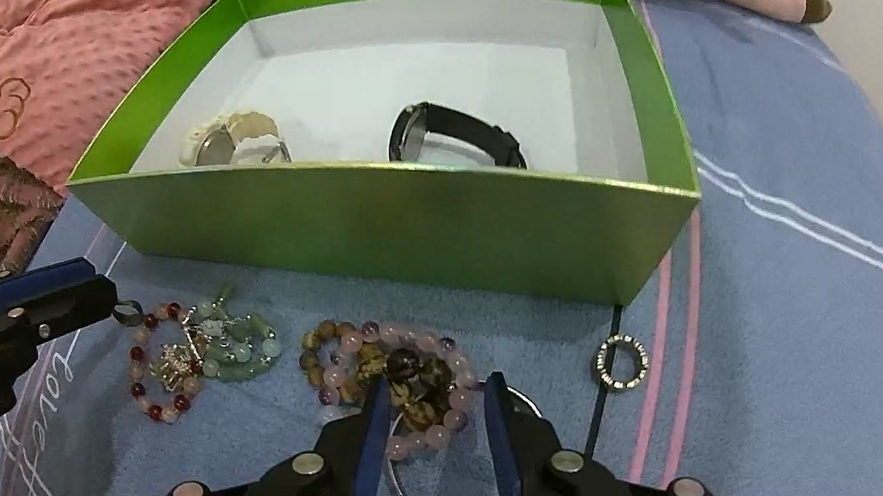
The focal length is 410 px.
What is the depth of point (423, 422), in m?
0.13
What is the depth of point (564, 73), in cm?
22.8
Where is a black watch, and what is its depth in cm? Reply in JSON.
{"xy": [421, 118], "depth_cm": 18.4}
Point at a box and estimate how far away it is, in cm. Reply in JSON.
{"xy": [535, 44], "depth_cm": 24.3}
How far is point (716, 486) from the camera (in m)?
0.12
